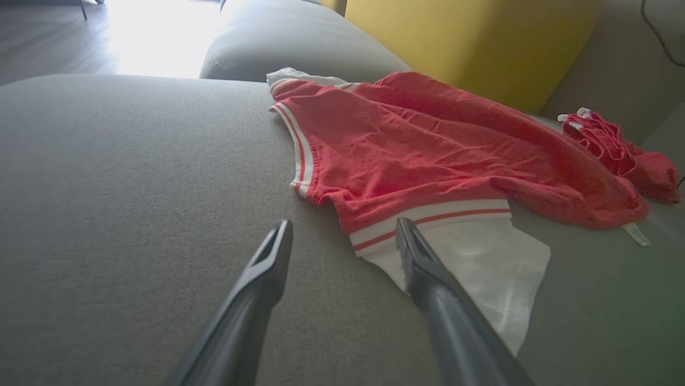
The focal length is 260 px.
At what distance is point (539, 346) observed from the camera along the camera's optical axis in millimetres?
170

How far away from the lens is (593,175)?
283 mm

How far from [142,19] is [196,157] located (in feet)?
6.95

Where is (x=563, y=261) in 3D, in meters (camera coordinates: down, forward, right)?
(0.066, 0.219, 0.193)

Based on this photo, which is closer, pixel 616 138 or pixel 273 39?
pixel 616 138

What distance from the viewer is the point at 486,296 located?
179 mm

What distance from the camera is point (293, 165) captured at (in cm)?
23.0

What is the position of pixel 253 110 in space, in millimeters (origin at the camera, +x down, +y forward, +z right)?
(-84, 292, -97)

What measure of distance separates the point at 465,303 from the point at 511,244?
182mm

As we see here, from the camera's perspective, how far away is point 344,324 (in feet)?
0.49

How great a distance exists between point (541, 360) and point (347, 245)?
0.490ft

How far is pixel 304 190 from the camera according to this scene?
19.8 centimetres

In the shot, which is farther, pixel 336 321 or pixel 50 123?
pixel 50 123

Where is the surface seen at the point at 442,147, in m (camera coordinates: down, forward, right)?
(-0.041, 0.285, 0.112)

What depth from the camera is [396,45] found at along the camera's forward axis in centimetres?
85.8

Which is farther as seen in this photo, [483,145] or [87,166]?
[483,145]

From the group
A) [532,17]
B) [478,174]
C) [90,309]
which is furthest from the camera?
[532,17]

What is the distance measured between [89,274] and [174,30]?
1984mm

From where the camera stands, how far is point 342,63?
0.61 m

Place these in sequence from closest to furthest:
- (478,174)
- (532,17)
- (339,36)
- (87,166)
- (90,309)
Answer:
(90,309) → (87,166) → (478,174) → (532,17) → (339,36)

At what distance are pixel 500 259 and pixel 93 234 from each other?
278mm

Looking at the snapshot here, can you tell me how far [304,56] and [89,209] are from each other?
528mm

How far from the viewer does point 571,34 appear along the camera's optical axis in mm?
560
